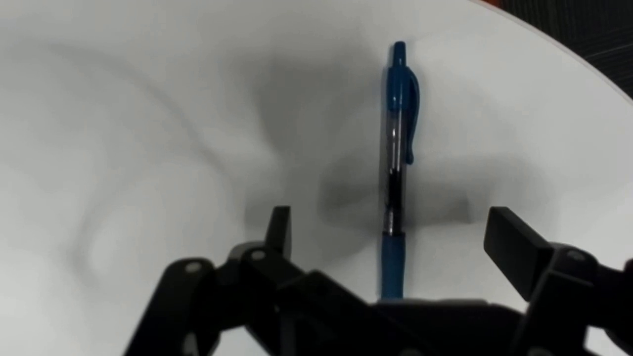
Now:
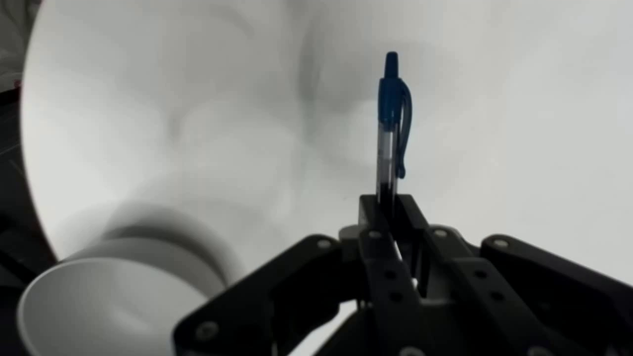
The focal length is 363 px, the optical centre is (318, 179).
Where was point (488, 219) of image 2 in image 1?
out of view
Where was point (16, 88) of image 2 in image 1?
out of view
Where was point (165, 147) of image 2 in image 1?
out of view
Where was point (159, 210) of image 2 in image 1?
out of view
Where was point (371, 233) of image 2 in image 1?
on the gripper
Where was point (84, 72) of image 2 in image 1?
out of view
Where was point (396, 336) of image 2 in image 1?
on the gripper
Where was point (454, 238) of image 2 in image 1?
on the gripper
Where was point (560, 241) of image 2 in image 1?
out of view
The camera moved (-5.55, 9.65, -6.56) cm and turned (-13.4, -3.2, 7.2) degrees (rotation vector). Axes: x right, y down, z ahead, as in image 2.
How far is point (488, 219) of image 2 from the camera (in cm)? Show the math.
In image 1: out of view, so can't triangulate
Estimated depth ~ 33.5 cm
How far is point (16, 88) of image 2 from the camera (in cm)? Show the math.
In image 1: out of view, so can't triangulate
Estimated depth ~ 92.9 cm
